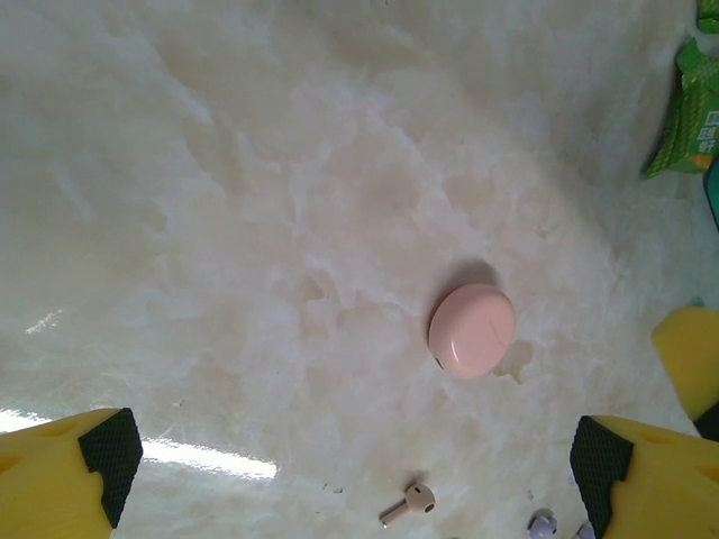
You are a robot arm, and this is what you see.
Looking through the wrist camera, the vertical separation between the gripper's forward line and the crumpled green wrapper at x=685, y=107 is 45 mm up.
Measured against the claw, the crumpled green wrapper at x=685, y=107 lies right.
